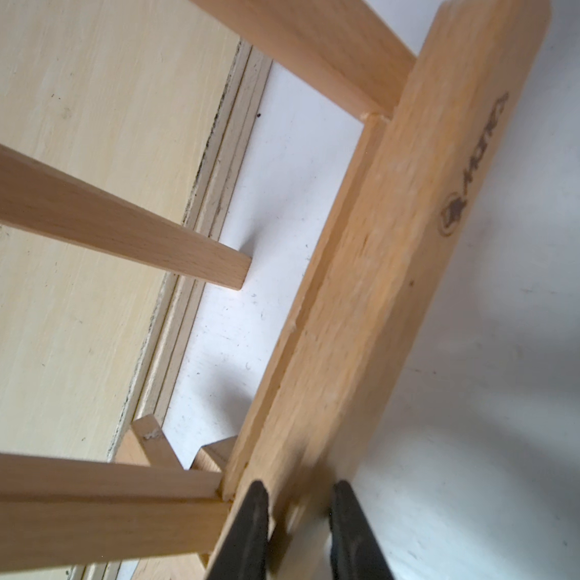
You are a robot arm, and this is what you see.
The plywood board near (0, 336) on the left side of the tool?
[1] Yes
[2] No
1

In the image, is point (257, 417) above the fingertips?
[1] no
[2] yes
2

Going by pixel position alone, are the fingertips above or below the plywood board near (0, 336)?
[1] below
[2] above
1

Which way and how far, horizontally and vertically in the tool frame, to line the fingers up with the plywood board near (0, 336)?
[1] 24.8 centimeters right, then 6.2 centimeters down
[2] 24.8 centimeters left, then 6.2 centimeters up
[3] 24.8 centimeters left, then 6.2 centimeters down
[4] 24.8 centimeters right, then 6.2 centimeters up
3

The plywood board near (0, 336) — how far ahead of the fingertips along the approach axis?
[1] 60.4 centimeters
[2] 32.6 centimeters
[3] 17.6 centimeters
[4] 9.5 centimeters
3

